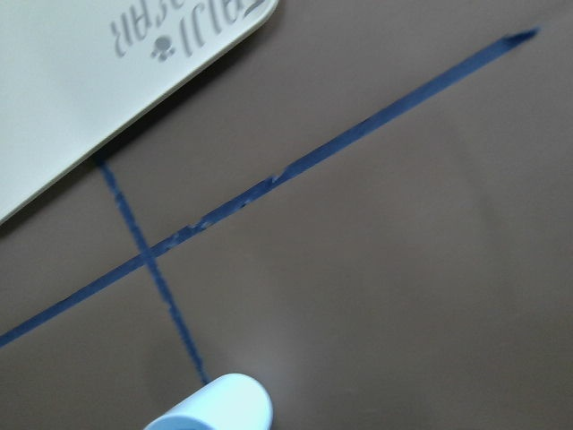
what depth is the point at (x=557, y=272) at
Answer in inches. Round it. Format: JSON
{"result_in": 11}
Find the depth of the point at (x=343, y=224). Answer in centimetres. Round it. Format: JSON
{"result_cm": 30}
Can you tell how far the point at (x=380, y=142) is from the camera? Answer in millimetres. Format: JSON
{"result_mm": 291}
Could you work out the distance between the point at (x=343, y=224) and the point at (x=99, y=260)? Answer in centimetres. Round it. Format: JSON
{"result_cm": 21}
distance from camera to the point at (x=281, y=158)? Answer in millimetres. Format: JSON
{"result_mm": 310}
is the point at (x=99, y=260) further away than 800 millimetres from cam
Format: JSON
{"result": false}
